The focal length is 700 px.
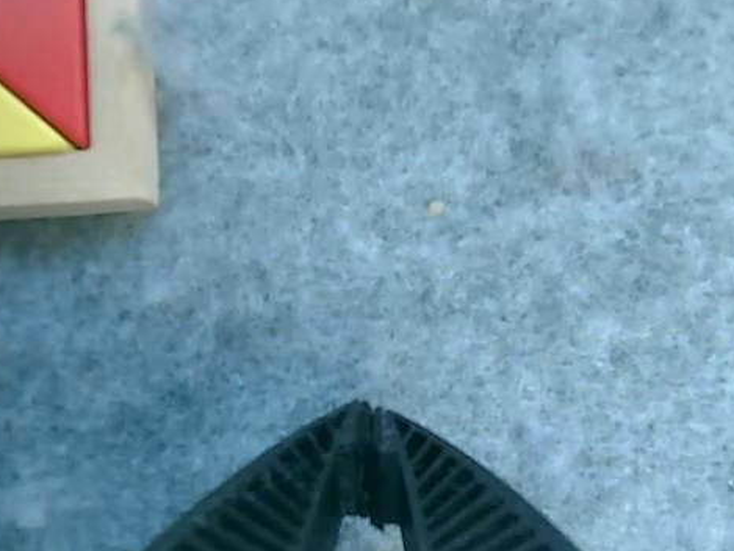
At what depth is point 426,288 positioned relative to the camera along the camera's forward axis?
137mm

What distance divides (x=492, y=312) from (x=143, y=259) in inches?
2.67

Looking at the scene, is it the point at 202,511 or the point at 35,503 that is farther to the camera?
the point at 35,503

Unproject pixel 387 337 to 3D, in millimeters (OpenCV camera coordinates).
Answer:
(4, 12, 135)

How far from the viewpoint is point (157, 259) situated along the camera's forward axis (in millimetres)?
139

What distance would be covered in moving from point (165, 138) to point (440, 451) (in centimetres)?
8.1

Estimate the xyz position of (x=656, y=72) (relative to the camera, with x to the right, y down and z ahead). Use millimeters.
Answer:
(59, -41, 141)

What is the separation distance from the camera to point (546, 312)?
13.6 centimetres

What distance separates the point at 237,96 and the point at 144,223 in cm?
3.1

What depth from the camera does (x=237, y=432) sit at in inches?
5.26

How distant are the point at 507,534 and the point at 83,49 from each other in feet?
0.367

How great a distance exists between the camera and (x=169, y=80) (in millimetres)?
144

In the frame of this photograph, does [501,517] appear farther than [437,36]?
No

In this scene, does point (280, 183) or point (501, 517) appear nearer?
point (501, 517)

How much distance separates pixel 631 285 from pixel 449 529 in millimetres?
67

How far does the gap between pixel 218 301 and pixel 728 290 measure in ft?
0.327

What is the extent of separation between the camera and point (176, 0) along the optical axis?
146 mm

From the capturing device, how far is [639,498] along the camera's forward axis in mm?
130

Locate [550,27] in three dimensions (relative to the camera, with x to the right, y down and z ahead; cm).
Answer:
(3.7, -5.0, 14.3)

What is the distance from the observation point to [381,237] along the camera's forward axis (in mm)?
138

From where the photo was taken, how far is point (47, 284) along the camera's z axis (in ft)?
0.456
